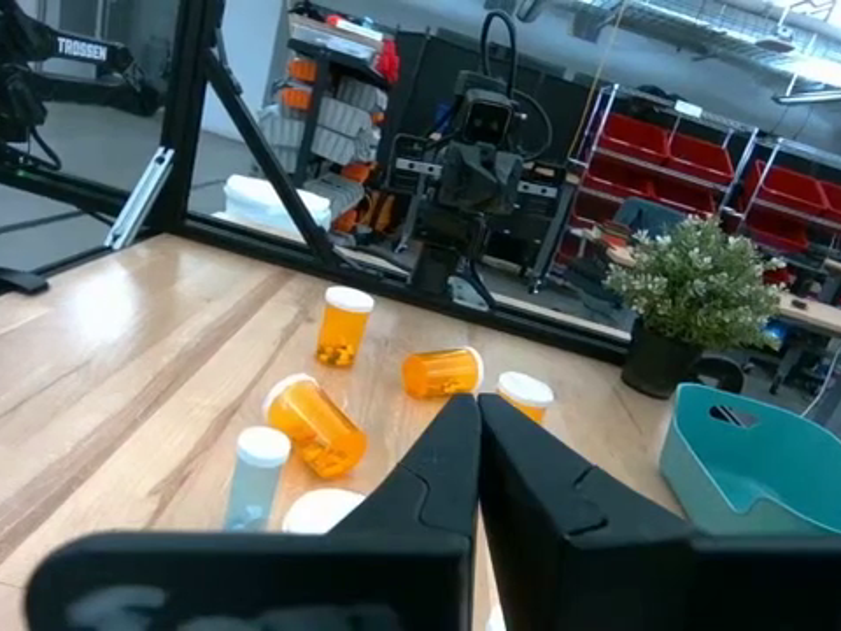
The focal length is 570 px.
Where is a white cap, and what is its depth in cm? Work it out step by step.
Position in the image: (261, 444)
Edges: (237, 446), (289, 446)
Span in pixels = 289 - 237 = 52 px
Physical span ≈ 2.6 cm
Depth = focal length · physical span / span in pixels = 570 · 2.6 / 52 = 28.5 cm
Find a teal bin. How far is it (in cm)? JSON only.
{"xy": [763, 474], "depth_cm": 52.7}
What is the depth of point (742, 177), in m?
4.426
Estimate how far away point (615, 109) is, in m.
4.576
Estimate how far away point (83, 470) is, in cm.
31.8
